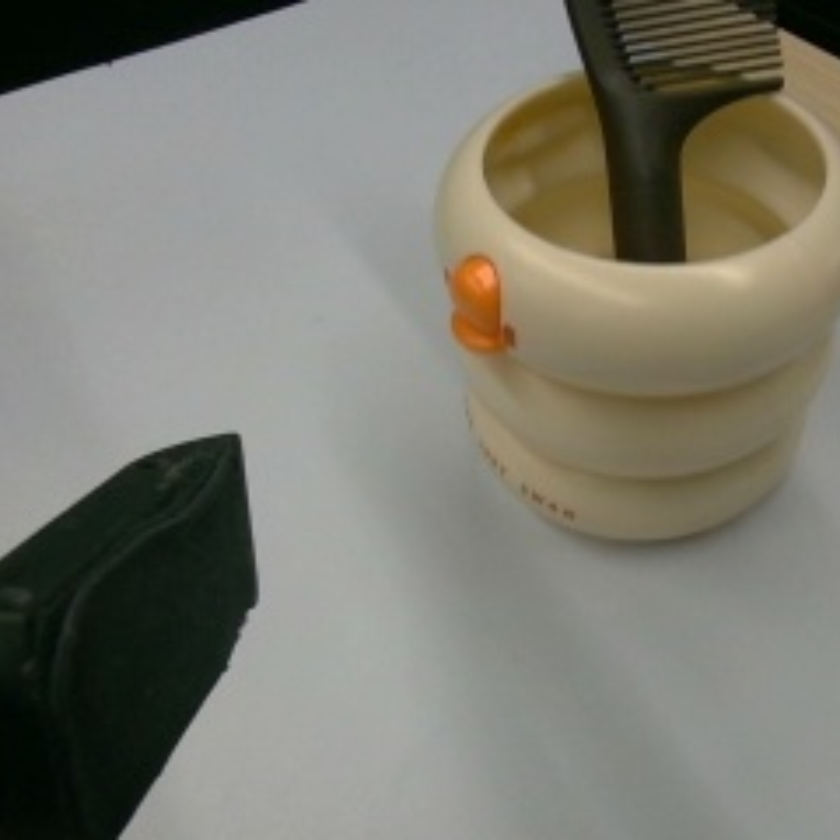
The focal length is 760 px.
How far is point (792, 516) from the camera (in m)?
0.225
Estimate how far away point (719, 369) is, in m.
0.160
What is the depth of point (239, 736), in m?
0.195
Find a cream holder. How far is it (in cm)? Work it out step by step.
Pixel: (649, 365)
Opposite edges: (454, 295), (831, 328)
Span in pixels = √((831 − 454)² + (328 − 295)²) = 378 px
True span ≈ 8.2 cm
Depth = focal length × true span / span in pixels = 760 × 8.2 / 378 = 16.5 cm
